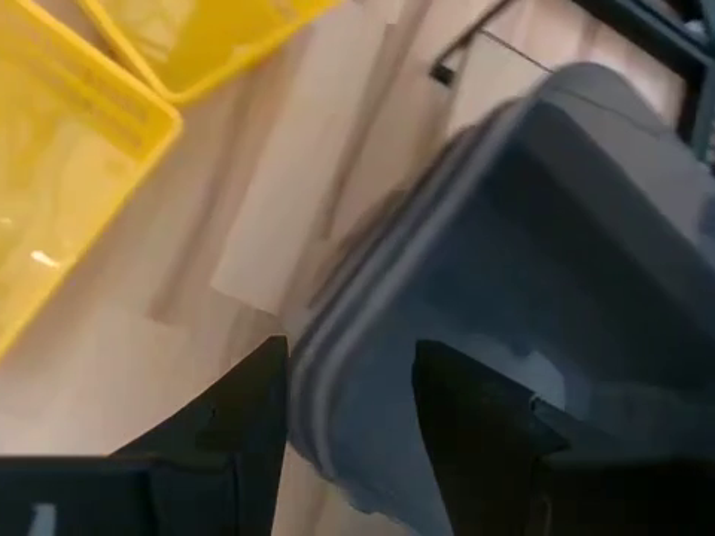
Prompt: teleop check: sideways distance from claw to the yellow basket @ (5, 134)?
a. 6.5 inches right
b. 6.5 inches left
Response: b.

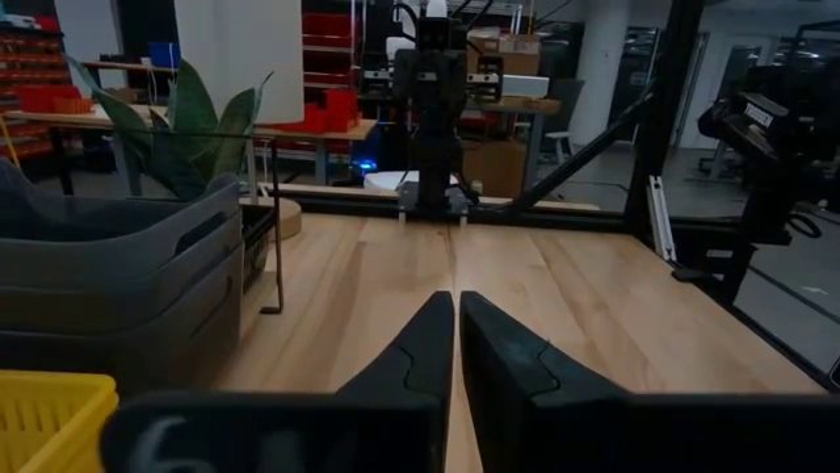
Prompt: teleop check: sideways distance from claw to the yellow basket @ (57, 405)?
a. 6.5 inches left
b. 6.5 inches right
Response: a.

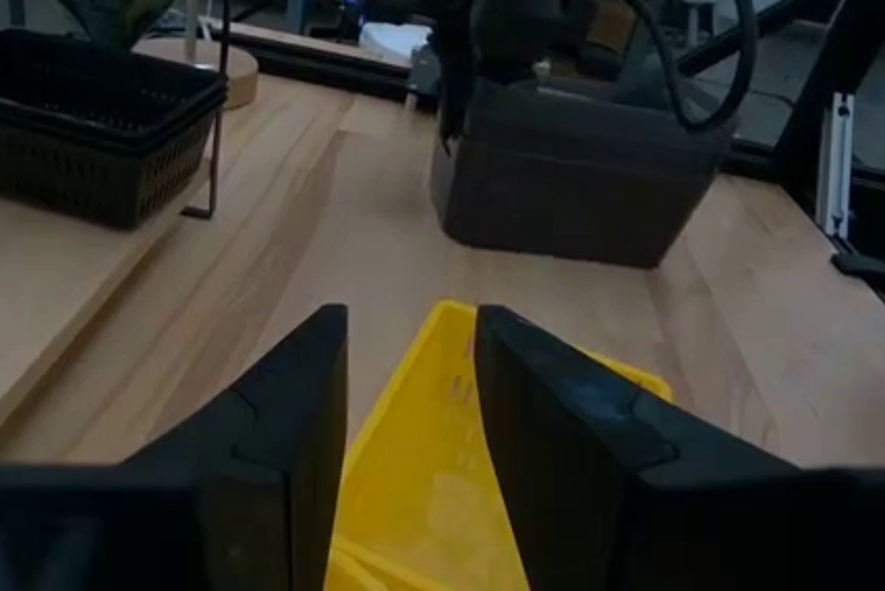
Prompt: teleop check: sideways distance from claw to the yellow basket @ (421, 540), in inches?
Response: 0.6 inches right

